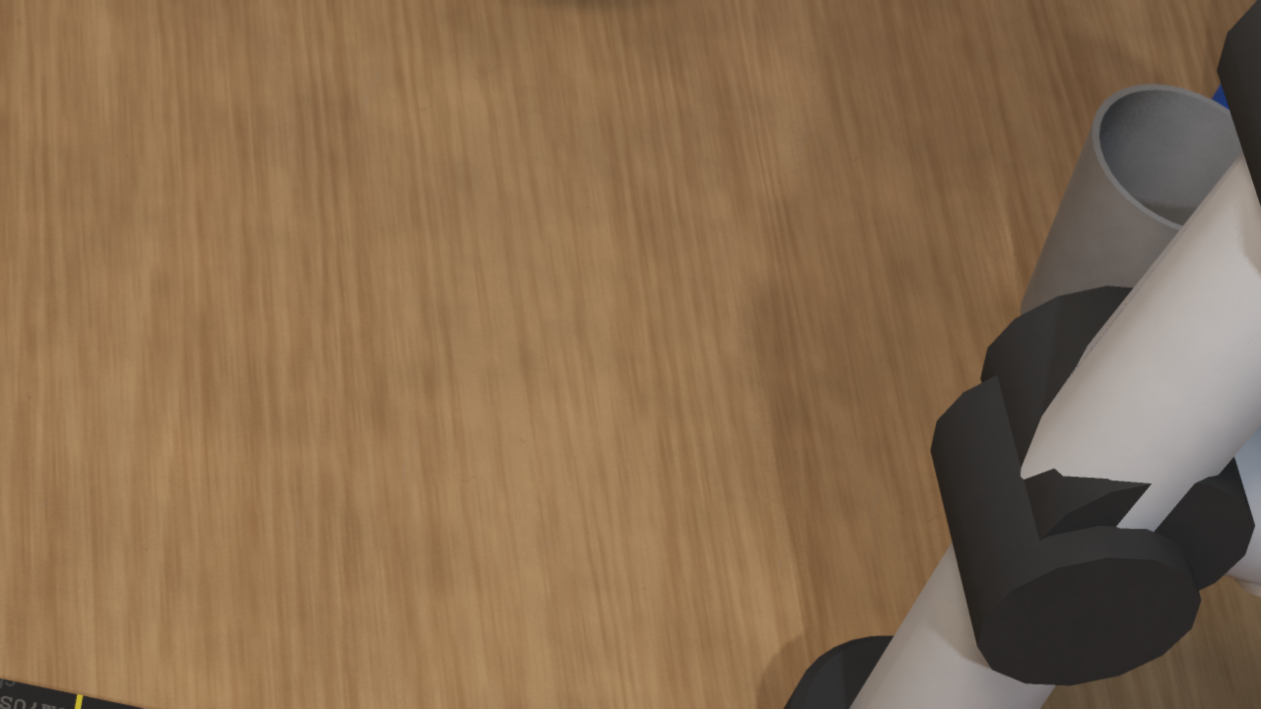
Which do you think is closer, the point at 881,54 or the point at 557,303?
the point at 557,303

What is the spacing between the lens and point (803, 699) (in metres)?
1.303

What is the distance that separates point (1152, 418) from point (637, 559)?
28.5 cm

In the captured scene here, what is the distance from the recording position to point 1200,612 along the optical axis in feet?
4.701

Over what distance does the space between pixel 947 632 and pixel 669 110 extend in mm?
359

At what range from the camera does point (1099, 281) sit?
144.8 centimetres

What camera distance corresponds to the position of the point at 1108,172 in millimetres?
1418

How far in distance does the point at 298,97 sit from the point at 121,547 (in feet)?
0.782

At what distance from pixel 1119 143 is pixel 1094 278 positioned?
6.1cm

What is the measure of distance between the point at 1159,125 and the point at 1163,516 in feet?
1.110

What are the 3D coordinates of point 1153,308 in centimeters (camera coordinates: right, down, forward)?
(15.8, -1.4, 112.3)

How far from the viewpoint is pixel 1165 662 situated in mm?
1412

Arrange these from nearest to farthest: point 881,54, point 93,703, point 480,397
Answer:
point 93,703, point 480,397, point 881,54

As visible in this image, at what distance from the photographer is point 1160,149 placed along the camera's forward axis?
1479 mm

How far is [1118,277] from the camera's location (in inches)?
56.72

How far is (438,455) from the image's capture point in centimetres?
136.8

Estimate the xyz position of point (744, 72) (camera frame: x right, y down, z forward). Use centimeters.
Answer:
(4.7, -11.8, 154.8)

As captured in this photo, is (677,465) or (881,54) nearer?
(677,465)

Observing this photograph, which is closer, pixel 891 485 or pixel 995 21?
pixel 891 485

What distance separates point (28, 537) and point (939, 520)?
35.4 centimetres

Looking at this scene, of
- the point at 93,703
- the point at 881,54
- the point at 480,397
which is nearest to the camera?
the point at 93,703

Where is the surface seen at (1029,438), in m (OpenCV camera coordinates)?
(0.127, 0.027, 1.184)

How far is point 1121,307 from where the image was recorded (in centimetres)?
116.1
